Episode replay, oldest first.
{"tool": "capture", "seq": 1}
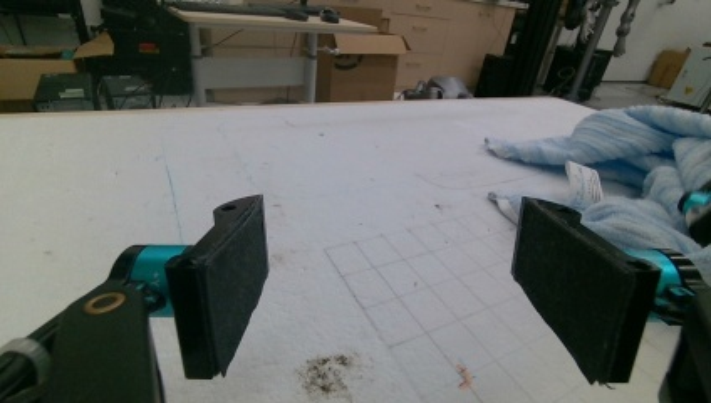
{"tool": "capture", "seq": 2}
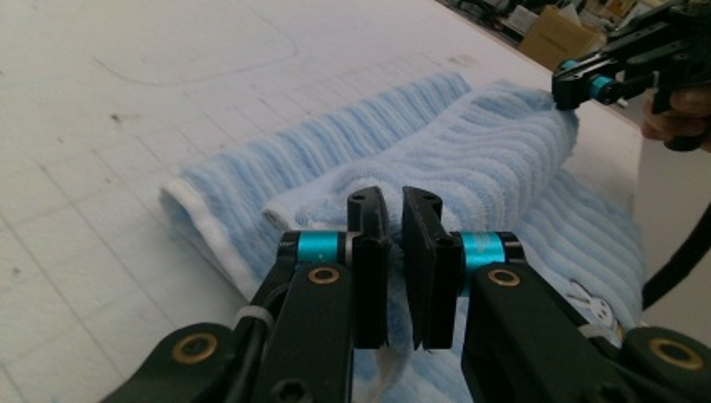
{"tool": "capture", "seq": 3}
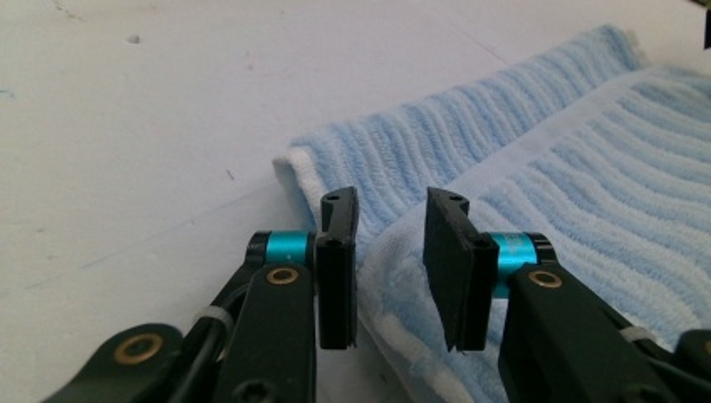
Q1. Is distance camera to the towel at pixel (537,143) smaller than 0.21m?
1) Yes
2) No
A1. 1

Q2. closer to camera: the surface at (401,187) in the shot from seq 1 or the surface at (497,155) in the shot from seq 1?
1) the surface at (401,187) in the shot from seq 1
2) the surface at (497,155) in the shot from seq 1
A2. 1

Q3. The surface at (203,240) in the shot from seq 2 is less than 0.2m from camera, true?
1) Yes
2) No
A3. 1

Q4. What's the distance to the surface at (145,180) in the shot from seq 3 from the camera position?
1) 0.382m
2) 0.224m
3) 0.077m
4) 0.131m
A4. 4

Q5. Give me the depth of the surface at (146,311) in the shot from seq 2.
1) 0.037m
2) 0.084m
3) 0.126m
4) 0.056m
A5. 3

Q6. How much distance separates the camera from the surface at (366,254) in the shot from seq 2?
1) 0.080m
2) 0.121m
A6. 1

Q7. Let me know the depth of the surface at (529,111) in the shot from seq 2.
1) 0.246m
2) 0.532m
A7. 1

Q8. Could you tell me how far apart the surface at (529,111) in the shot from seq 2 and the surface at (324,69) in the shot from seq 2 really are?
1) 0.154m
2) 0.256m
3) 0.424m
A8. 1

